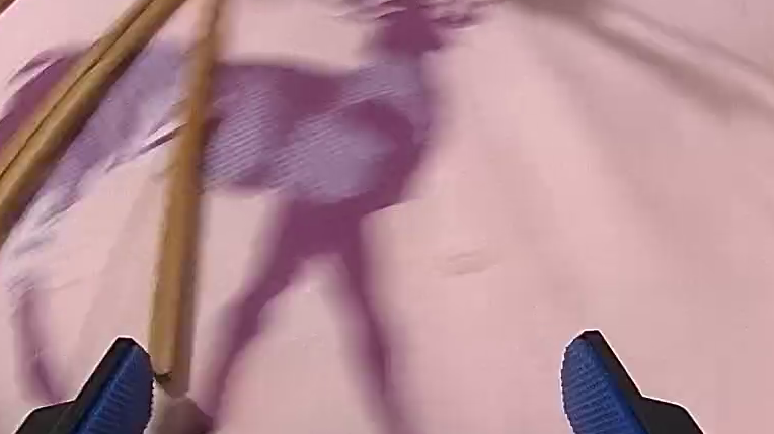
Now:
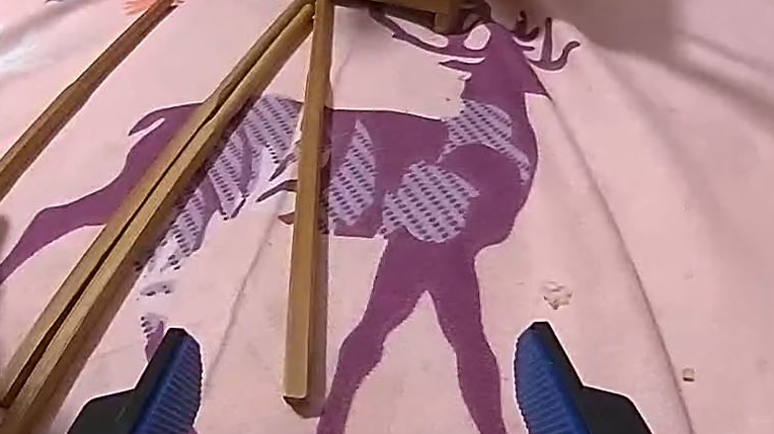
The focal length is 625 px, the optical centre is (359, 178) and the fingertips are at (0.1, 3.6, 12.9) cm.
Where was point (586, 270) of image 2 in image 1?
[493, 239]
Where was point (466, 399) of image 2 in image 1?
[362, 374]
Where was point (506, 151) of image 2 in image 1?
[409, 110]
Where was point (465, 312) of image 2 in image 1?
[360, 279]
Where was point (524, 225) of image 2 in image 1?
[425, 188]
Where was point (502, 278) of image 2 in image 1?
[401, 244]
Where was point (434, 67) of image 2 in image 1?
[335, 19]
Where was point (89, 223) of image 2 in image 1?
out of view
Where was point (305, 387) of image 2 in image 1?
[169, 361]
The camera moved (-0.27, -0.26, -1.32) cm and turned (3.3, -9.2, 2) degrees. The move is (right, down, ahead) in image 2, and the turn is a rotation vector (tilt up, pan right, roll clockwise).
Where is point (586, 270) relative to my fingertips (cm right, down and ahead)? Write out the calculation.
Match in image 1: (493, 239)
Lens distortion: too large to triangulate
Depth by eye ≈ 16.2 cm
Right of the camera ≈ 6.2 cm
Down from the camera ≈ 2.5 cm
From the fingertips = (right, down, depth) − fingertips = (6.2, 2.5, 16.2) − (0.1, 3.6, 12.9) = (6.1, -1.1, 3.3) cm
Would closing now pinch that exact spot? no
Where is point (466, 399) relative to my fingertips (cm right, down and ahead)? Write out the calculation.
Match in image 1: (362, 374)
Lens distortion: too large to triangulate
Depth by eye ≈ 14.0 cm
Right of the camera ≈ 2.5 cm
Down from the camera ≈ 5.2 cm
From the fingertips = (right, down, depth) − fingertips = (2.5, 5.2, 14.0) − (0.1, 3.6, 12.9) = (2.4, 1.6, 1.1) cm
Would closing now pinch that exact spot? no
